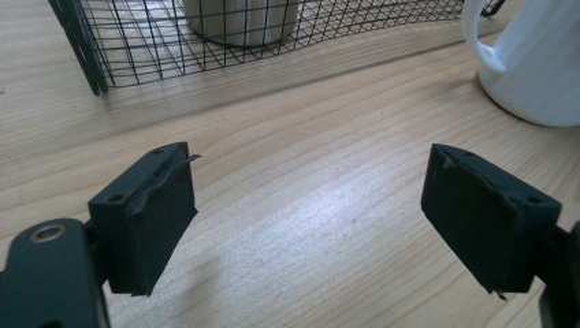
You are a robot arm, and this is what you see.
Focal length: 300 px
need distance the point at (281, 107) to the tumbler at (240, 21)
Answer: 67 millimetres
Could you figure out which of the tumbler at (240, 21) and the point at (460, 286) is farther away?
Answer: The tumbler at (240, 21)
Give me the depth of the point at (188, 60).
Answer: 202 millimetres
What depth would a depth sensor at the camera report for the point at (345, 125)?
Answer: 185 millimetres
At what distance from the camera does the point at (281, 107) appear?
Answer: 187 millimetres
Give me the range from the camera to the point at (260, 174).
Answer: 155 millimetres
Work out how far the point at (413, 156) is from the camera's viewpoint.
Answer: 177 millimetres
